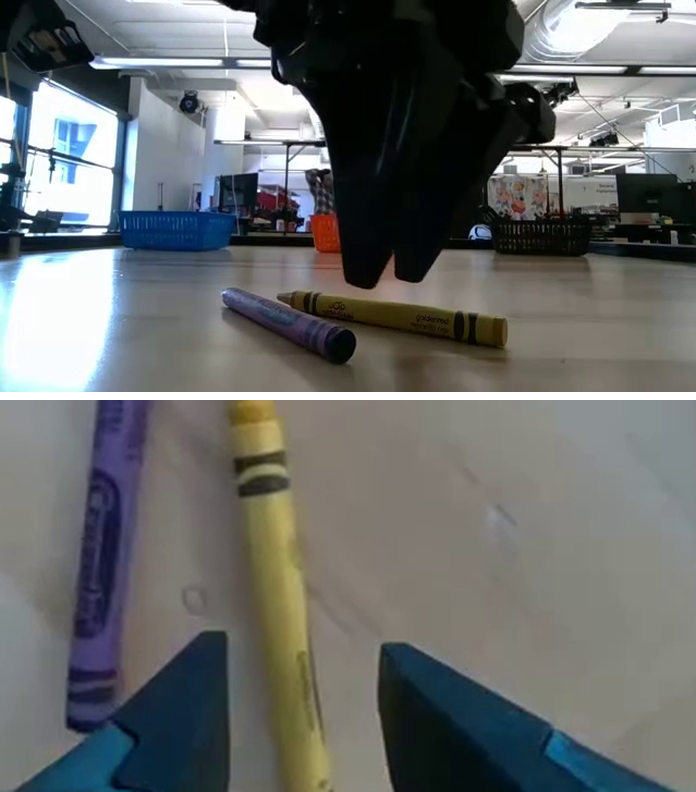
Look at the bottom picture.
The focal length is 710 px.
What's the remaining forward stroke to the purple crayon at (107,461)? 0.7 inches
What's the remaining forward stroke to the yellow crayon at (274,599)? 0.4 inches
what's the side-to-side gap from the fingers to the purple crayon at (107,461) left by 1.3 inches
